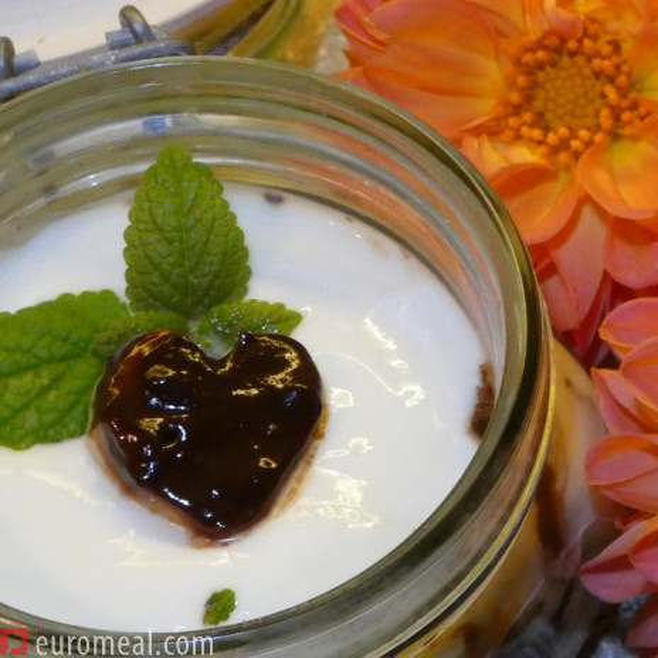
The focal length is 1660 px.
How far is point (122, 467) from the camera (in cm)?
22.0
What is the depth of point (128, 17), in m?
0.263
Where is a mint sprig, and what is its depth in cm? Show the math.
Position in the image: (183, 240)
Edges: (172, 148), (190, 318)
Span in the image = √((190 - 172)² + (318 - 148)²) = 171 px
True span ≈ 2.5 cm
Distance = focal length · true span / span in the image = 1660 · 2.5 / 171 = 24.3 cm
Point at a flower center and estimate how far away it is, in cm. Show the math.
Position in the image: (567, 92)
Edges: (497, 118), (630, 71)
Span in the image = √((630 - 497)² + (118 - 71)²) = 141 px
True span ≈ 2.1 cm
Distance = focal length · true span / span in the image = 1660 · 2.1 / 141 = 24.7 cm
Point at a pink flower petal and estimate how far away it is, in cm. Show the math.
Position in the image: (576, 258)
Edges: (579, 316), (584, 203)
Span in the image = √((584 - 579)² + (316 - 203)²) = 113 px
True span ≈ 1.7 cm
Distance = focal length · true span / span in the image = 1660 · 1.7 / 113 = 25.0 cm
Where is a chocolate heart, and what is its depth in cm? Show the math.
Position in the image: (207, 426)
Edges: (91, 440), (321, 414)
Span in the image = √((321 - 91)² + (440 - 414)²) = 231 px
True span ≈ 3.1 cm
Distance = focal length · true span / span in the image = 1660 · 3.1 / 231 = 22.3 cm
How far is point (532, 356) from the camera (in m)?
0.207
